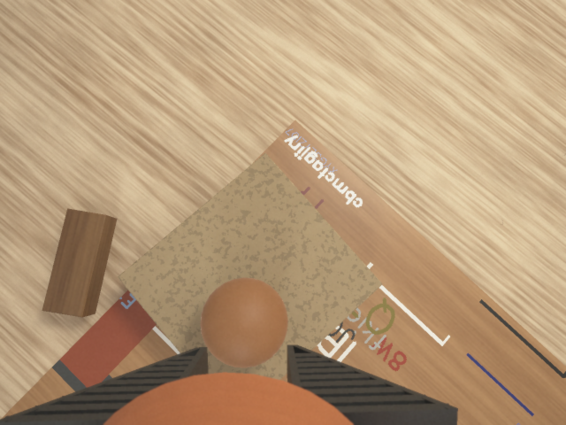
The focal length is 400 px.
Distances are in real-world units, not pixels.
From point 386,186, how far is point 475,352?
145 millimetres

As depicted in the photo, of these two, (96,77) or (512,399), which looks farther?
(96,77)

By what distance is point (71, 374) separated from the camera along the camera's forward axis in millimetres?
292

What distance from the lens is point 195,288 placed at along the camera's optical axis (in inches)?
10.64

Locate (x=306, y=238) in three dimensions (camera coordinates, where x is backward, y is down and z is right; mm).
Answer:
(-277, 18, 16)

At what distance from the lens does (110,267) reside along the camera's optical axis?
0.999 feet

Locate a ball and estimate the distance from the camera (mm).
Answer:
[244,322], 217 mm

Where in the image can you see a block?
[80, 264]

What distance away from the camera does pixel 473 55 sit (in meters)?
0.339

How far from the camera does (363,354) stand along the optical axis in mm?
301

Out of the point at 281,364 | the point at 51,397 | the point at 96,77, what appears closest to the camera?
the point at 281,364

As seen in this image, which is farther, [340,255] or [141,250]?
[141,250]

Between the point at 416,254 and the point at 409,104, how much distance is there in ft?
0.408

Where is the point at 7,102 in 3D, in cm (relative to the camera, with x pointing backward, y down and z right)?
(-32.0, -8.9, -22.2)

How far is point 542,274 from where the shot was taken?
0.315 metres

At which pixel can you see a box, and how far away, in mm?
(256, 246), 276 mm

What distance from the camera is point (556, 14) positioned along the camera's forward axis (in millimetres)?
347

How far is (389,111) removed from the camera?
0.330m

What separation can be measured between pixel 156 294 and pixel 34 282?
0.107 metres

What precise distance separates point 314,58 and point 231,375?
0.306 meters
